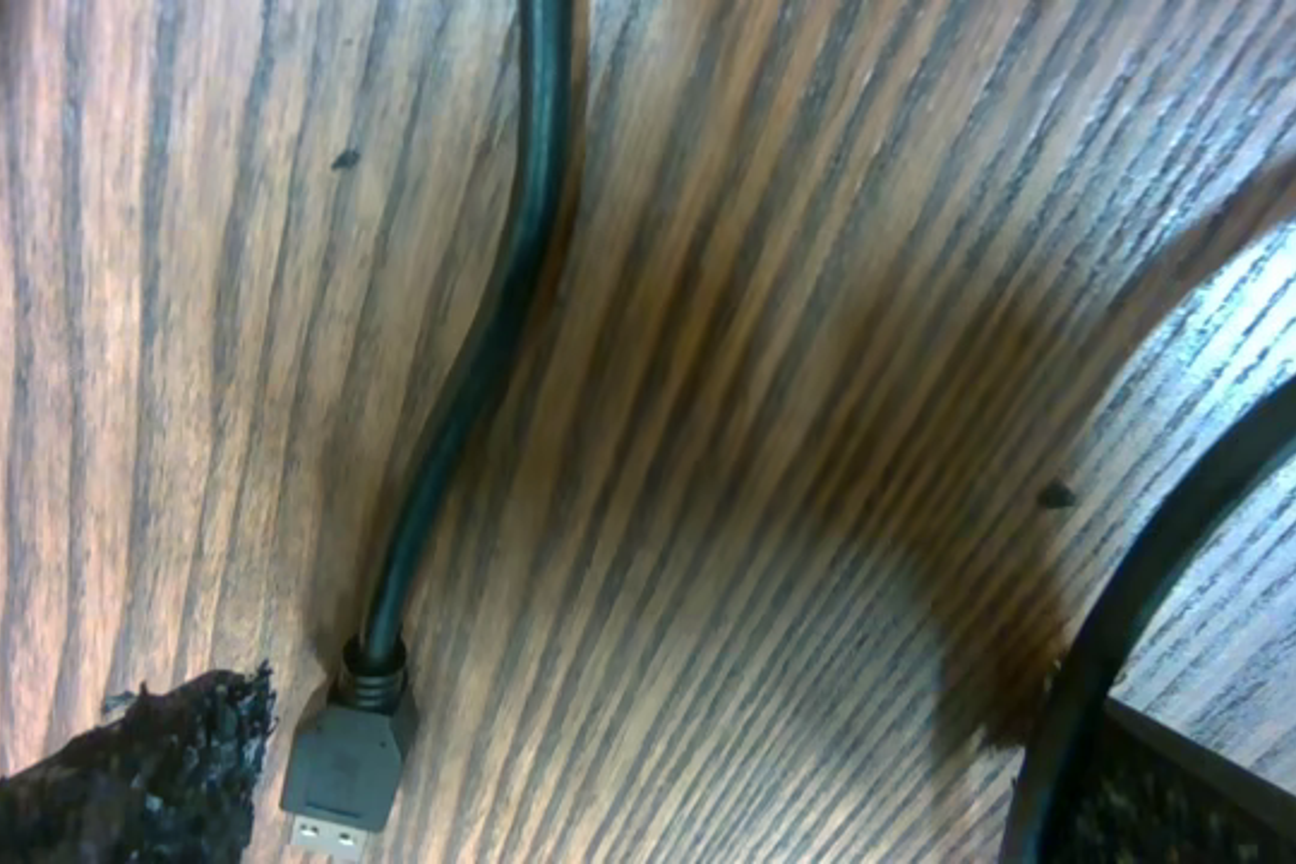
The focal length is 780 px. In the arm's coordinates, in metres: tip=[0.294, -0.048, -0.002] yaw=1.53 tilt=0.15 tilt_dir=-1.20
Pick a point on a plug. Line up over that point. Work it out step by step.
Plug: pixel (351, 747)
Going straight down, the gripper lands at: (662, 666)
Gap right in the image ≈ -0.044 m
Gap up in the image ≈ -0.018 m
Image right, in the arm's axes = (cos(yaw), sin(yaw)) = (cos(1.53), sin(1.53)) = (0.041, 0.999)
Image up, in the arm's axes = (-sin(yaw), cos(yaw)) = (-0.999, 0.041)
Move = gap right × image right + gap up × image up = -0.044 × (0.041, 0.999) + (-0.018) × (-0.999, 0.041) = (0.016, -0.045) m
New position = tip + move = (0.294, -0.048) + (0.016, -0.045) = (0.310, -0.093) m
Distance to move = √(0.016² + (-0.045)²) = 0.048 m
Already lined up (within 0.02 m)? 0.048 ≥ 0.02, so no
